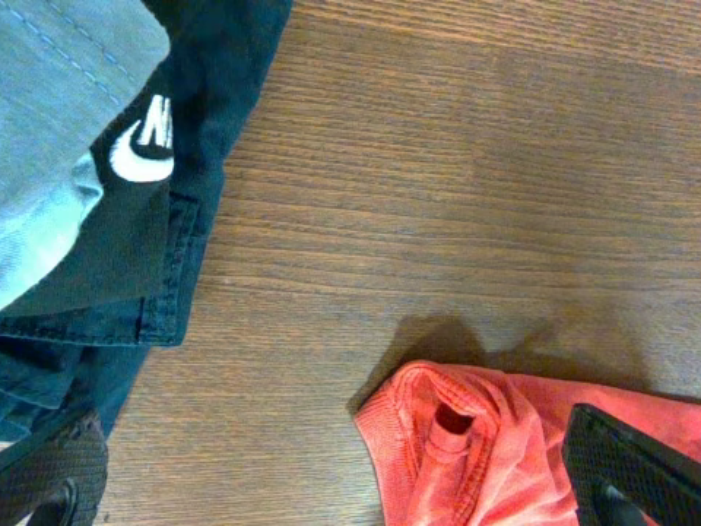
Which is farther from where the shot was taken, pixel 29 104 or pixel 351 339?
pixel 351 339

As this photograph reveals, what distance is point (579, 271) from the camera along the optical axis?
219mm

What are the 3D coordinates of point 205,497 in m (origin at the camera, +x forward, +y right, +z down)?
(0.201, -0.063, 0.101)

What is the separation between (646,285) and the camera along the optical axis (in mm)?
229

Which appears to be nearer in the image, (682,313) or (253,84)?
(253,84)

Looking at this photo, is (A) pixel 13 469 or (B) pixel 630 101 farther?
(B) pixel 630 101

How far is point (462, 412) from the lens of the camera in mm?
191

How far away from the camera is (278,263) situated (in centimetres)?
18.7

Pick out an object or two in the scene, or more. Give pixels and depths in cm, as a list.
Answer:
- white logo (142, 165): 12.8 cm

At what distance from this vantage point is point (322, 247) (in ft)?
0.62

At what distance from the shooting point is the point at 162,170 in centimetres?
13.3

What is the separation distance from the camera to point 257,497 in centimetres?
20.7

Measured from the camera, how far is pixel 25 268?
0.364ft

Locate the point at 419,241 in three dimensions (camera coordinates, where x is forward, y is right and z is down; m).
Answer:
(0.199, 0.029, -0.009)

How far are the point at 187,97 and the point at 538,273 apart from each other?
0.16 meters

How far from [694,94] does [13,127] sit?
0.835 ft

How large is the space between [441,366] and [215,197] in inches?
4.49

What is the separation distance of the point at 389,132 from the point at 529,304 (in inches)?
3.97
